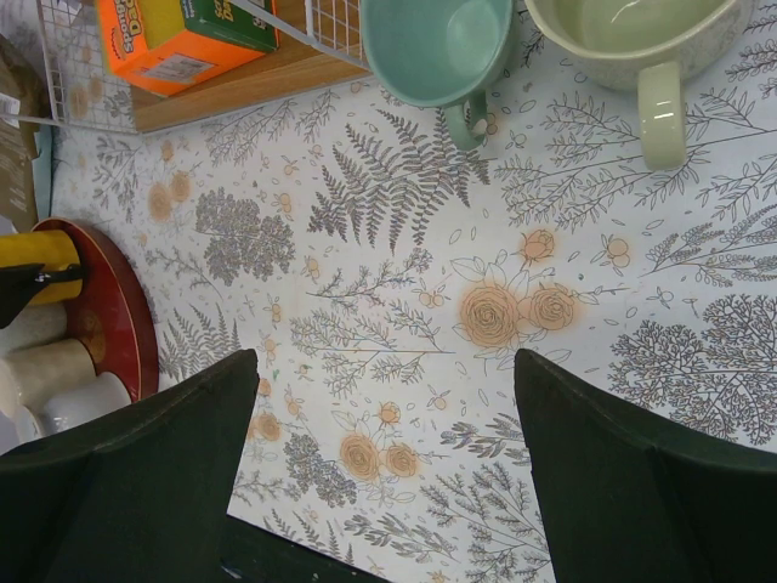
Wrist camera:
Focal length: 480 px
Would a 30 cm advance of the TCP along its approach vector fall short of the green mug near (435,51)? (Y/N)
N
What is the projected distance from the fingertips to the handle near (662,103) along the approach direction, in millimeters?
91 mm or so.
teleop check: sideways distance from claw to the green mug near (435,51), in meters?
Estimate: 0.03 m to the right.
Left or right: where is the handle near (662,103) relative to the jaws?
Pretty sure it's right.
